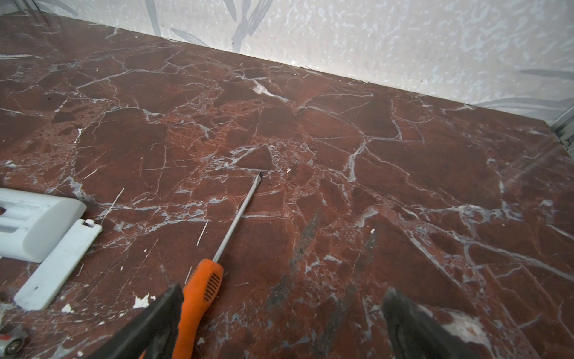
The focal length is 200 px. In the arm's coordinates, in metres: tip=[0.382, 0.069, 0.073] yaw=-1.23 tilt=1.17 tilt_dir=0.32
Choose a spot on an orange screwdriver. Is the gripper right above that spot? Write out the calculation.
Orange screwdriver: pixel (203, 289)
Going straight down, the gripper lands at: (273, 320)
Offset right in the picture ≈ -0.048 m
Offset up in the picture ≈ 0.014 m
Picture right, in the arm's axes = (cos(yaw), sin(yaw)) = (cos(-1.23), sin(-1.23)) = (0.334, -0.942)
Picture up, in the arm's axes = (-sin(yaw), cos(yaw)) = (0.942, 0.334)
Move = offset right × picture right + offset up × picture up = -0.048 × (0.334, -0.942) + 0.014 × (0.942, 0.334) = (-0.003, 0.050) m
Goal = tip + move = (0.382, 0.069) + (-0.003, 0.050) = (0.379, 0.119) m
Length of the move = √((-0.003)² + 0.050²) = 0.050 m
Lined up (within 0.02 m)? 0.050 ≥ 0.02, so no
